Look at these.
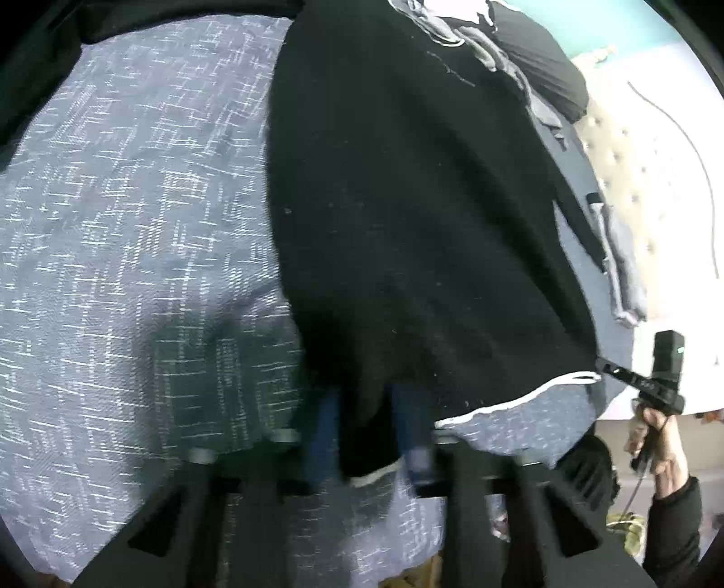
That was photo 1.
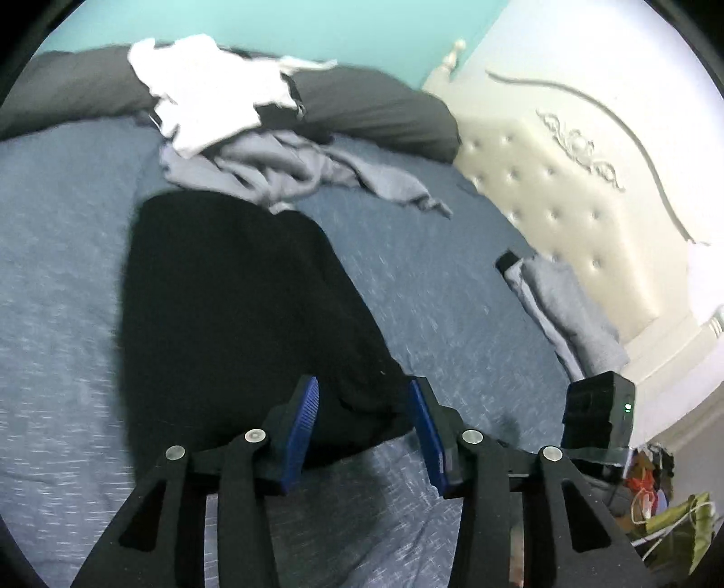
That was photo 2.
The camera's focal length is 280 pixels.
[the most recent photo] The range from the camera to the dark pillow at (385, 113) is 68.0 centimeters.
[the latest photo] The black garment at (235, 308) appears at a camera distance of 19.8 centimeters.
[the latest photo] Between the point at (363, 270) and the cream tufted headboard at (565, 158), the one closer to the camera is the point at (363, 270).
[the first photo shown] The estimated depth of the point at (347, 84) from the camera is 16.0 centimeters.
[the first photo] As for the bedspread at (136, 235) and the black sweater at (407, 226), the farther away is the black sweater.
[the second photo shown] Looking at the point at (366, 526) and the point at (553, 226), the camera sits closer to the point at (366, 526).
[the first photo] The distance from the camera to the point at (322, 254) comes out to 12.7 centimeters.
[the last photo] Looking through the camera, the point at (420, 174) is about 76.2 centimeters away.
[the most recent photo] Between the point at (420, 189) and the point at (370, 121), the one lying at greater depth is the point at (370, 121).
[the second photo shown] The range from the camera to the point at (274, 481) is 6.1 centimeters.
